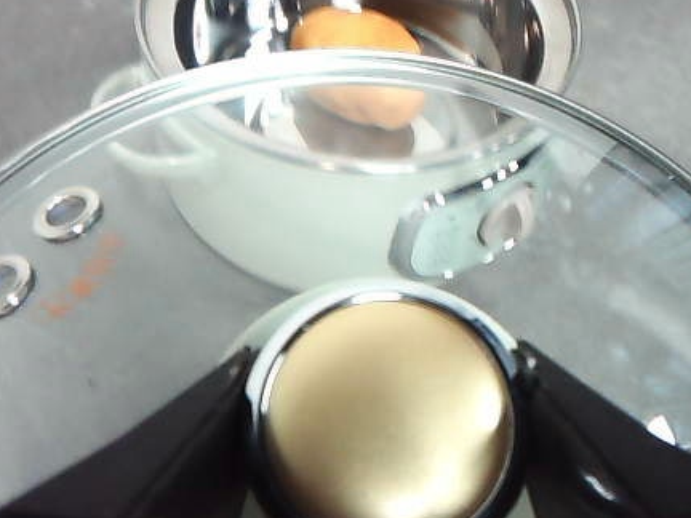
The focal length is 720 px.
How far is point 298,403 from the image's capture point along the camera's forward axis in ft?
0.354

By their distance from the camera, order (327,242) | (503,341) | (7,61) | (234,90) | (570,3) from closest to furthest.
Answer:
1. (503,341)
2. (234,90)
3. (327,242)
4. (570,3)
5. (7,61)

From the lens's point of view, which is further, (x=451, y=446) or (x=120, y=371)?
(x=120, y=371)

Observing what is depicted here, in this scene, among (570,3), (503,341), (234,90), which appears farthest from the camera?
(570,3)

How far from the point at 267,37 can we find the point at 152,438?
16.59 inches

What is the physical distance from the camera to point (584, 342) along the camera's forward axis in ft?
1.362

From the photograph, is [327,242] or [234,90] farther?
[327,242]

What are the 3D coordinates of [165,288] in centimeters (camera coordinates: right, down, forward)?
(-10.7, 1.7, 44.0)

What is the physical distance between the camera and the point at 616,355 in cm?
40.7

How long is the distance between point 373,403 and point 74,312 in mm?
362

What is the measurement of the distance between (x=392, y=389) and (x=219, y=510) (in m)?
0.030

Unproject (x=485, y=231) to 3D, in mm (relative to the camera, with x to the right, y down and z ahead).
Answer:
(76, -15, 391)

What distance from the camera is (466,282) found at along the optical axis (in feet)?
1.360

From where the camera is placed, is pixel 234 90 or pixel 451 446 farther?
pixel 234 90

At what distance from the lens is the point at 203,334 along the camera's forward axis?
42.6 cm

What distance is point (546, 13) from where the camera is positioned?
0.408m

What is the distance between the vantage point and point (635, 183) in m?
0.187

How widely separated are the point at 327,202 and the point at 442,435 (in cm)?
25.8

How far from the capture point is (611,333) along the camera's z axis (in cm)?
41.3

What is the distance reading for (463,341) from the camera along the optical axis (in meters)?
0.112

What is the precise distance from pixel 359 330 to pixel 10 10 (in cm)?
57.2

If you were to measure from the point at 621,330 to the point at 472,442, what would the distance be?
0.338 m

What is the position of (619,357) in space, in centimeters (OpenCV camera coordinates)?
(15.4, 5.5, 40.6)
